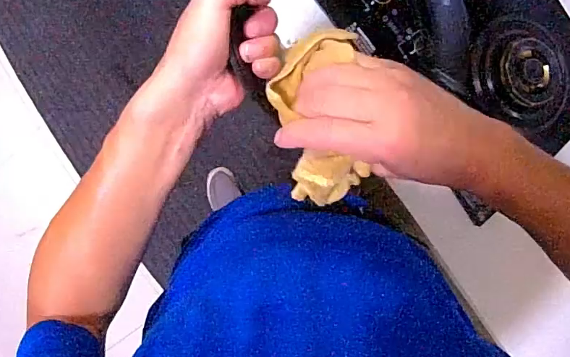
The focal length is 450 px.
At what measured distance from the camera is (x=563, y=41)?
2.331 feet

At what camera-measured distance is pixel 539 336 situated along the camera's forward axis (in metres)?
0.76

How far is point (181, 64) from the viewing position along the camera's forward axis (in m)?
0.29

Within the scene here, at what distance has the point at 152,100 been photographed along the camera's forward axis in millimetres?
295

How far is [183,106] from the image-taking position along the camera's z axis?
12.02 inches

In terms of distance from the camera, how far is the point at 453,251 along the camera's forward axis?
75.5 centimetres

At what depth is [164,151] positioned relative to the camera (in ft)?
1.04

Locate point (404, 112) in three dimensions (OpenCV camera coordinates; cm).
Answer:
(7.5, -4.1, 27.2)

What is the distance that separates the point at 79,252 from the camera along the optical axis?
0.32m

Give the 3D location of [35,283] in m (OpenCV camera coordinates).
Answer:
(-0.212, 0.091, 0.328)

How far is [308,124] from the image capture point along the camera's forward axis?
287mm
